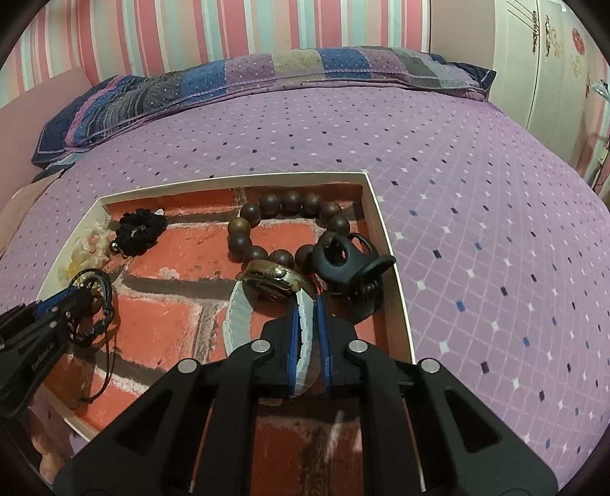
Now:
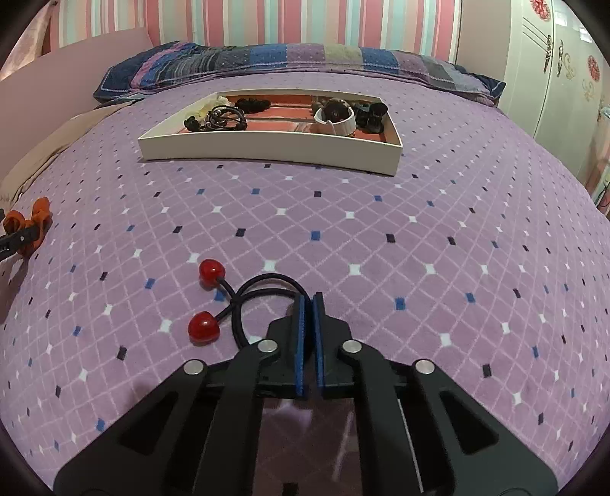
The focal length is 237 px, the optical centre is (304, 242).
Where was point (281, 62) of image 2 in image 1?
[219, 87]
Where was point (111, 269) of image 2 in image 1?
out of view
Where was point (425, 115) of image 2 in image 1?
[436, 168]
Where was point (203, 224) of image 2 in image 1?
out of view
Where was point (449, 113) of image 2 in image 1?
[460, 144]
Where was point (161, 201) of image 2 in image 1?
out of view
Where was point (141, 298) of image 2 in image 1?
out of view
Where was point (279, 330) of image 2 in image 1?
on the gripper
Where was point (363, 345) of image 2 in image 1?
on the gripper
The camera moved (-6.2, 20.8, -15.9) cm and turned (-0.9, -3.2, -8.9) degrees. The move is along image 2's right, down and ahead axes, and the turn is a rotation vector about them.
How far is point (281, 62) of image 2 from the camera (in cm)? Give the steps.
Same point in image 1: (219, 87)
Lens distortion: too large to triangulate
Depth by eye ~ 77.2 cm
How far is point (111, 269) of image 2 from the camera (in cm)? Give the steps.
Same point in image 1: out of view, so can't triangulate
Depth by eye ~ 13.5 cm
